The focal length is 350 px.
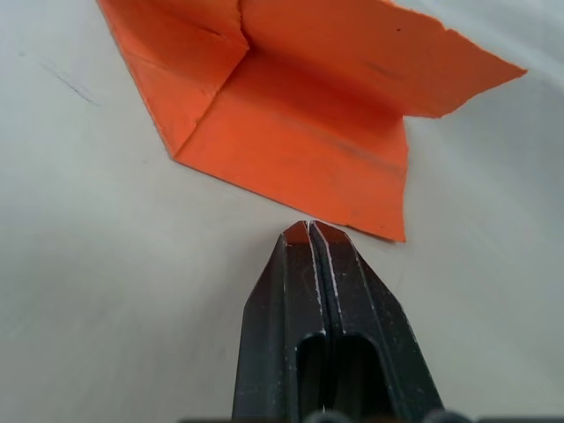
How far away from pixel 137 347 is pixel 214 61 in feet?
0.298

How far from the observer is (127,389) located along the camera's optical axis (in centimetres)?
7.4

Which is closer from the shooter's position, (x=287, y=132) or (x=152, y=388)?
(x=152, y=388)

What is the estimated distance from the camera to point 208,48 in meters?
0.116

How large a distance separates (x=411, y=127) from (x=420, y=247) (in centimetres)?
5.4

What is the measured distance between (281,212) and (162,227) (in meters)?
0.035

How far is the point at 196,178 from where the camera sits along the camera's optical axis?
0.330 ft

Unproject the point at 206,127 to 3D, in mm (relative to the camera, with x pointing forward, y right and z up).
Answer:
(113, -25, 27)

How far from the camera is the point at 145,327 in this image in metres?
0.081

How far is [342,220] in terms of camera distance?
0.361 ft

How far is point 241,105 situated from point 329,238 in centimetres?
6.2

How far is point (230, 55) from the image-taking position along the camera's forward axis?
0.120 m

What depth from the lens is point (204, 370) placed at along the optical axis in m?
0.079

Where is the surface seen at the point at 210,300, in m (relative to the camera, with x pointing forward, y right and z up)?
(0.087, -0.018, -0.023)

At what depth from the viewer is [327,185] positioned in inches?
4.58

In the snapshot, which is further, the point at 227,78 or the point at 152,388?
the point at 227,78

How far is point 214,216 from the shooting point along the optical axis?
0.321 ft

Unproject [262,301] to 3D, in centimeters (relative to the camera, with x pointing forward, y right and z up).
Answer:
(6.5, -0.4, -1.7)

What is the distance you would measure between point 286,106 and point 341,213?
43 mm
